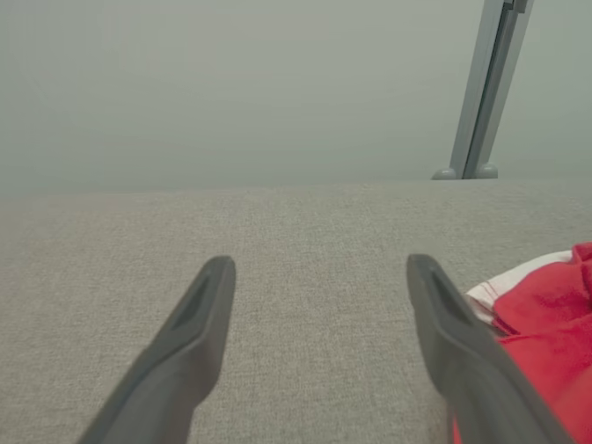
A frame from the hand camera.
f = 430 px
Between the spot at 357,355 and the grey post at pixel 500,34, the one closer to the camera is the spot at 357,355.
The extra depth of the spot at 200,183 over the spot at 141,65 is 92 mm.
The estimated distance from the spot at 60,129 to the grey post at pixel 500,34 is 623 mm.
